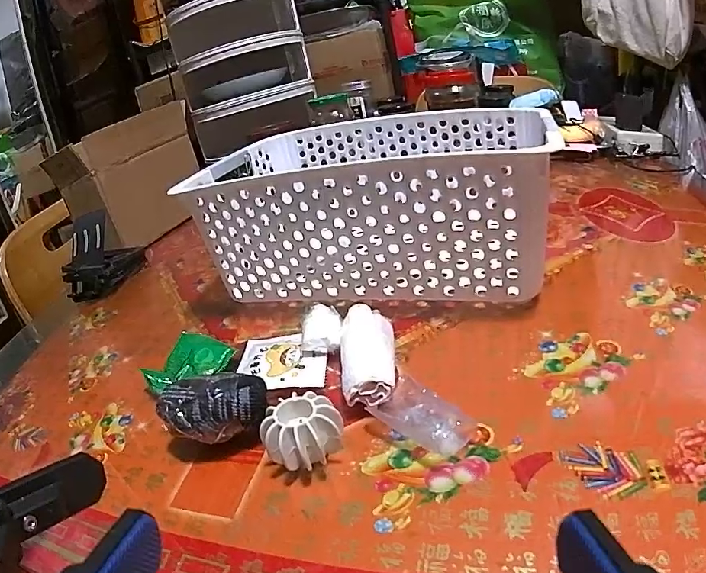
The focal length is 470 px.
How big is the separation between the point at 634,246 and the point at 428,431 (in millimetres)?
309

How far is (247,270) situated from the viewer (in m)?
0.387

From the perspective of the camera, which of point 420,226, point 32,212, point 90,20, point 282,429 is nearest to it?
point 282,429

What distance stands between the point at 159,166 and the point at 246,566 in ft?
2.116

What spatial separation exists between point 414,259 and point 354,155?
0.741ft

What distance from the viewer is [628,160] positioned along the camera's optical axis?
659 mm

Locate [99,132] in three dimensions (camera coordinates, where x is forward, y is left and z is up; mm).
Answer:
(578, 355, 236)

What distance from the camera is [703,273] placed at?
34.0 centimetres

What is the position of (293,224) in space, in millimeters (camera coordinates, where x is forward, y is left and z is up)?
(339, 43, 46)

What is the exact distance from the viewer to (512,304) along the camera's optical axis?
34.4cm

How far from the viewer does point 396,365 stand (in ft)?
0.925

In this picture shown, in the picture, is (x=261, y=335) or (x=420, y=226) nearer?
(x=420, y=226)

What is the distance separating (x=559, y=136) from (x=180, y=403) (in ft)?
0.978

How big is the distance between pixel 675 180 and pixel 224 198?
617 millimetres

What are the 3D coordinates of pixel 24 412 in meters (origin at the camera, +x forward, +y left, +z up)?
(0.355, 0.313, -0.103)

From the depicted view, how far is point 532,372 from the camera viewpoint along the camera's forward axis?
276 millimetres

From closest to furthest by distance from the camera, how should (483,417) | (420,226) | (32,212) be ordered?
(483,417) → (420,226) → (32,212)

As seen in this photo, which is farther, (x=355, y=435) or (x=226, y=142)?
(x=226, y=142)

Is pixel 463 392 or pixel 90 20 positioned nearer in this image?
pixel 463 392

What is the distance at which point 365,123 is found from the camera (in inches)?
19.32

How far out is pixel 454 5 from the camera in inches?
43.72

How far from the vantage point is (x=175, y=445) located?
0.921ft

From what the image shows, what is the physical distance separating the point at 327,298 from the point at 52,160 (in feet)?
1.690
